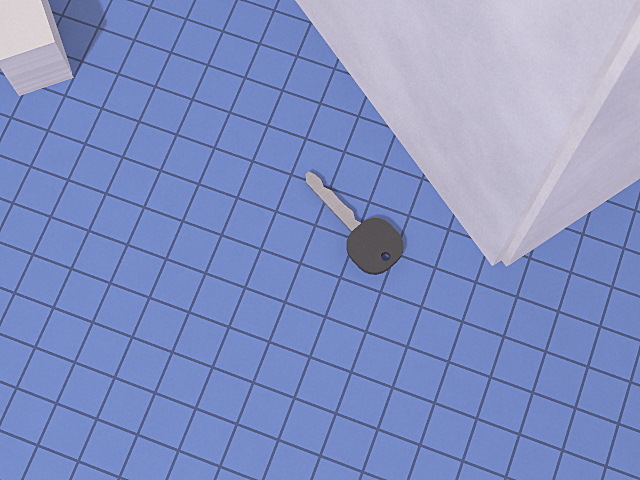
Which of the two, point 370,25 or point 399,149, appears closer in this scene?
point 370,25

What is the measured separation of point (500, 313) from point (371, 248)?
60 mm

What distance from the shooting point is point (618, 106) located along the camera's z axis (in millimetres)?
299

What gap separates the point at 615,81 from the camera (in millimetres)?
271

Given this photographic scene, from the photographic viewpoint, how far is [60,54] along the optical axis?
44.6 centimetres

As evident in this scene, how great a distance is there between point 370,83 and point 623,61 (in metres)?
0.194

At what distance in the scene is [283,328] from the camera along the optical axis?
433 mm

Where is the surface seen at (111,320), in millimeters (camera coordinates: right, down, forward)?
(-86, 33, 435)

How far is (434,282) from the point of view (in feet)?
1.437

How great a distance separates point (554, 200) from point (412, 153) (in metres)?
0.094

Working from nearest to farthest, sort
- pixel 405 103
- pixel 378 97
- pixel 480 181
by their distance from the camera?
pixel 480 181
pixel 405 103
pixel 378 97

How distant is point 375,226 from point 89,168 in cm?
12.6

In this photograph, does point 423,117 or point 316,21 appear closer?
point 423,117

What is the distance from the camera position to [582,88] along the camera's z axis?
0.278 metres

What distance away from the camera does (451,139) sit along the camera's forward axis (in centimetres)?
39.5

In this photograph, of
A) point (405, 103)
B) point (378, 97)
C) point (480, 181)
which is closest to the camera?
point (480, 181)

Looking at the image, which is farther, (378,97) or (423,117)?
(378,97)

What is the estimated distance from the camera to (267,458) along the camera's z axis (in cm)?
41.7

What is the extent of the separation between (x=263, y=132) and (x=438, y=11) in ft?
0.460

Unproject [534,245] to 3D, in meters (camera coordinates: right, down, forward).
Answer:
(0.089, 0.002, 0.434)

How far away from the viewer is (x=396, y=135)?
0.456 m

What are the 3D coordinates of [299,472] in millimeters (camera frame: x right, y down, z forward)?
(-8, 92, 416)

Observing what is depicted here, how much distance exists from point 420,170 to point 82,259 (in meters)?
0.149
